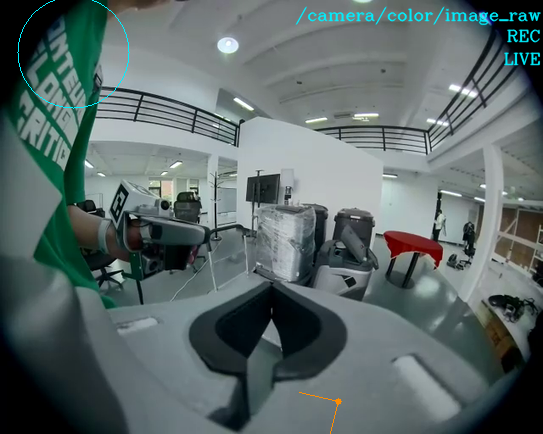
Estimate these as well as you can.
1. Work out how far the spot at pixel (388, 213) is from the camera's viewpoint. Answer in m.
about 3.84 m
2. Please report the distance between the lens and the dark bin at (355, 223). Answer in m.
about 1.61 m
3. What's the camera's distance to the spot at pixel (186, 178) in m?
about 6.82 m
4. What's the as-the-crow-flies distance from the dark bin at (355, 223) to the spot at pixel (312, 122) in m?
about 7.21 m
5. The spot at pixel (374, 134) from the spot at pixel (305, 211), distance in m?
about 4.23 m
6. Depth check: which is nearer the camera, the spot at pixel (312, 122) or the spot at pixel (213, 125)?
the spot at pixel (213, 125)
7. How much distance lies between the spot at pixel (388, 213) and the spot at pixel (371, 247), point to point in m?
about 3.06 m
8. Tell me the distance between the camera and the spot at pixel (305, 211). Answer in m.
about 1.34 m
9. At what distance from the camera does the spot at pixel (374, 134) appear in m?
about 3.02 m
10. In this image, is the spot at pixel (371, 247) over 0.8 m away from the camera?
yes
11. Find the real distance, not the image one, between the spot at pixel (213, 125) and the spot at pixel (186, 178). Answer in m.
about 5.15 m
